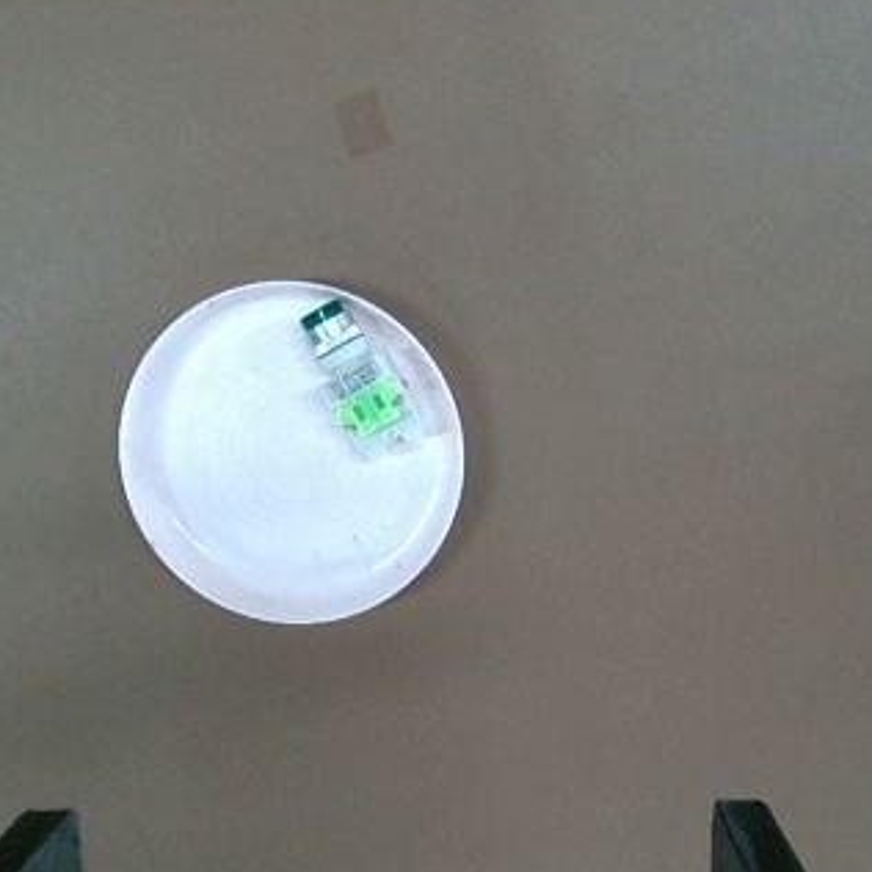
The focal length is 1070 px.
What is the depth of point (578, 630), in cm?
58.5
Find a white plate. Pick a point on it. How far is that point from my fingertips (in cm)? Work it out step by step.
Where the fingertips would meet: pixel (405, 827), depth ≈ 16.4 cm
White plate: pixel (263, 509), depth ≈ 58.4 cm
Ahead = object depth − fingertip depth = 58.4 − 16.4 = 42.0 cm
Right of the fingertips ≈ -10.4 cm
Down from the fingertips ≈ -1.5 cm
Distance = √(ahead² + right² + down²) = √(42.0² + (-10.4)² + (-1.5)²) = 43.3 cm
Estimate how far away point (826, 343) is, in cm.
55.2
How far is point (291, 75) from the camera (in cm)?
54.8
